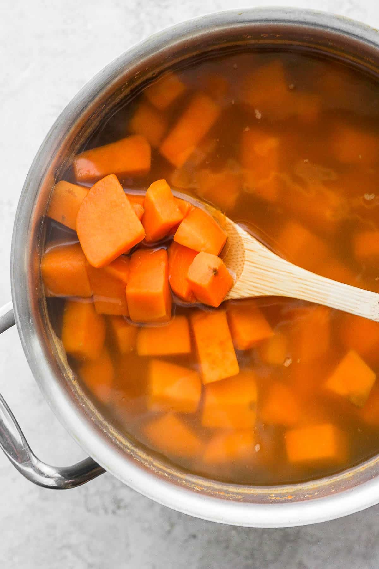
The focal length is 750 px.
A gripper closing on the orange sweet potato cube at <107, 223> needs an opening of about 1.1 in.
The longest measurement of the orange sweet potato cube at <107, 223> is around 1.6 in.
